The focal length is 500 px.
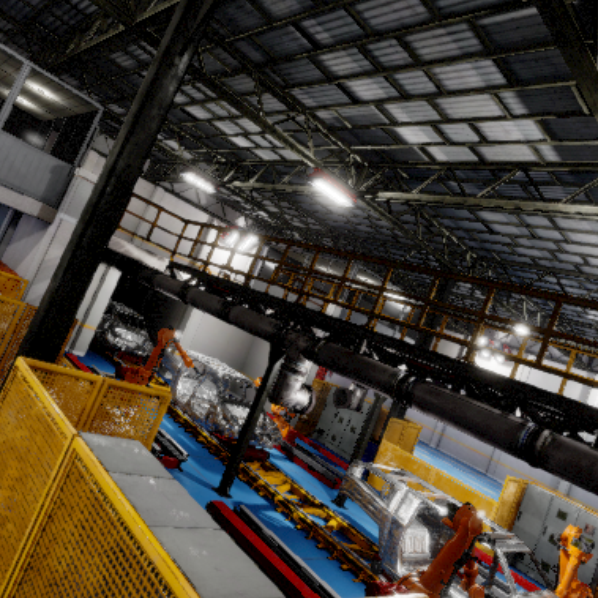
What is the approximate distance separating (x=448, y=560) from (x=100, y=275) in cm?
1465

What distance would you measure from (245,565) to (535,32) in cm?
816

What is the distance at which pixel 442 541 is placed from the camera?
33.4 ft

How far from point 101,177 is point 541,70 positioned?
7334 millimetres

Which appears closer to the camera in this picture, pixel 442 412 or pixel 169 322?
pixel 442 412

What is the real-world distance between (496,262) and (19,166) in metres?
16.4

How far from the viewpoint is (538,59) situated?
8.10 metres

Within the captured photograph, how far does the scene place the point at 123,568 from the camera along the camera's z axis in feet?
10.4

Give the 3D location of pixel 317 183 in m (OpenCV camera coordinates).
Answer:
(0.50, -3.28, 14.04)

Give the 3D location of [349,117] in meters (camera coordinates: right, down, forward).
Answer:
(1.26, -4.67, 12.67)

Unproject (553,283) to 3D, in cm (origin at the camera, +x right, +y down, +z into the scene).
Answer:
(974, -69, 1988)

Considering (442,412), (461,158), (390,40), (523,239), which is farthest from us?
(523,239)

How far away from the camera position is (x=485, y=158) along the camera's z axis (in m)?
12.1

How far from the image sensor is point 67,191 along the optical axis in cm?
1286

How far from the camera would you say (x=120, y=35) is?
10.3 meters

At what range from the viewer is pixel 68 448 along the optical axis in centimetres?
390

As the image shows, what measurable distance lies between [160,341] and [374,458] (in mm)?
8659

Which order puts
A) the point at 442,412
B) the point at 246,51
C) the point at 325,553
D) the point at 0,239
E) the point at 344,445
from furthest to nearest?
the point at 344,445 → the point at 0,239 → the point at 246,51 → the point at 325,553 → the point at 442,412

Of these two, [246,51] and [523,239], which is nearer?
[246,51]

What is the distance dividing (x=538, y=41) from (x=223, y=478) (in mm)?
9723

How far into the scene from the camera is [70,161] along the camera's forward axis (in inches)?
926

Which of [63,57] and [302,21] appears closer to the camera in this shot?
[302,21]

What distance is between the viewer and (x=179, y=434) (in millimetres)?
13360
